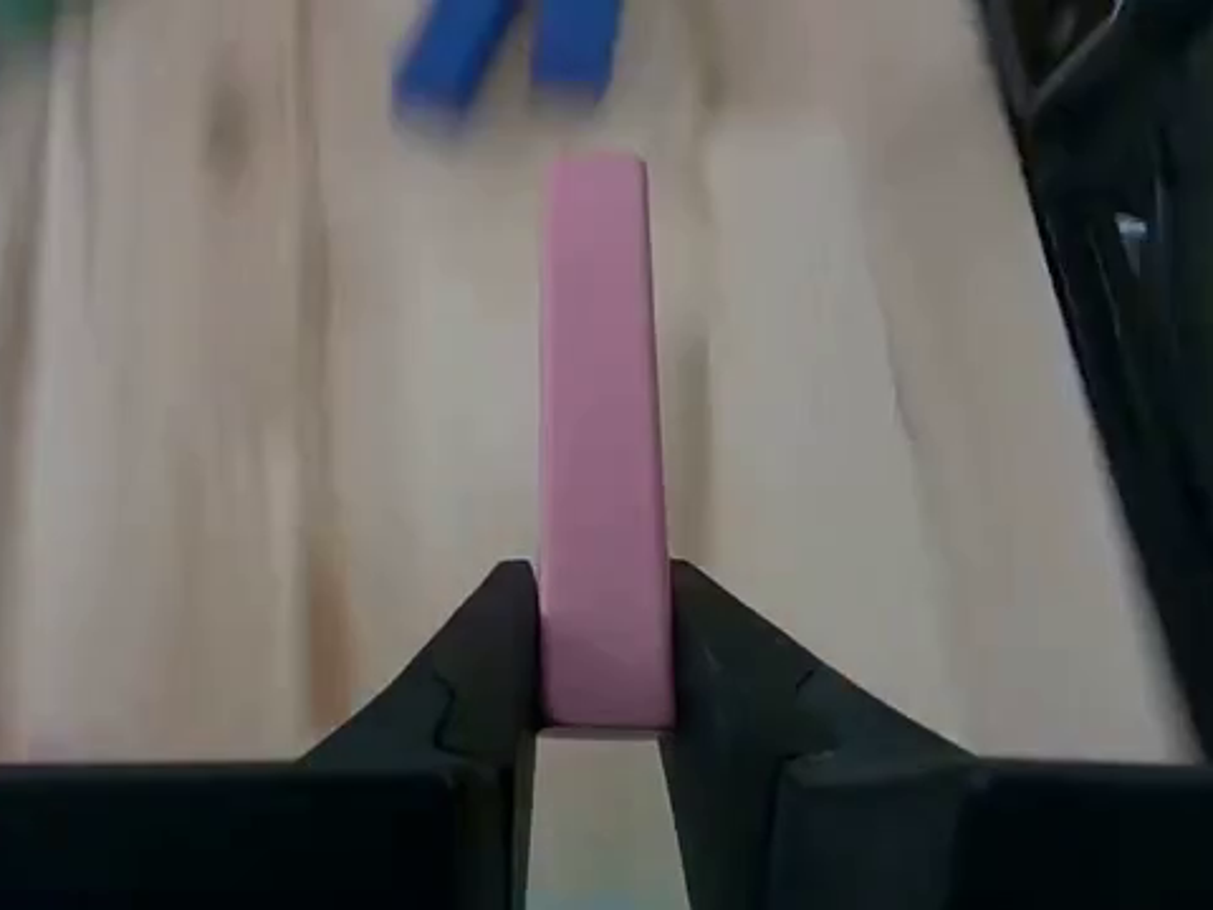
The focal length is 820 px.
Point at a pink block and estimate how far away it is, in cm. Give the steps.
Position in the image: (605, 559)
Opposite edges: (541, 445), (657, 441)
Apparent size = √((657 − 541)² + (445 − 441)²) = 116 px
Actual size ≈ 1.5 cm
Distance from the camera = focal length × actual size / apparent size = 820 × 1.5 / 116 = 10.6 cm
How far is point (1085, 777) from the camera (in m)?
0.036
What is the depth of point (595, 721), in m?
0.085
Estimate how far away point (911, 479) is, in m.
0.230
